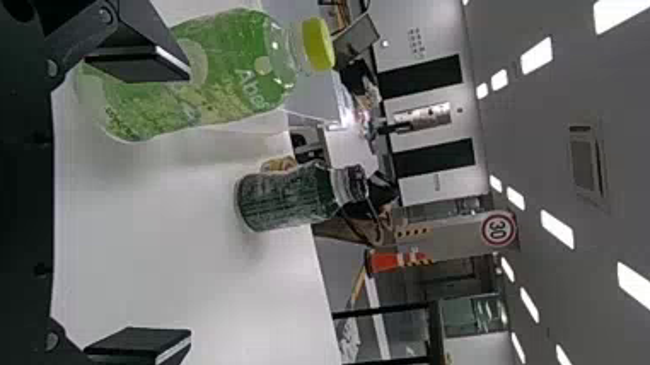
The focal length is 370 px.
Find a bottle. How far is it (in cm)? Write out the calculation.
Location: (251, 57)
Edge pixels: (83, 103), (329, 41)
Span in pixels = sqrt((329 - 83)^2 + (103 - 41)^2) = 254 px
True span: about 15.2 cm
Depth = focal length * true span / span in pixels = 370 * 15.2 / 254 = 22.1 cm
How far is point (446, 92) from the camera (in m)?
10.008
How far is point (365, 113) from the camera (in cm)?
213.1
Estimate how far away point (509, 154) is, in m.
7.593
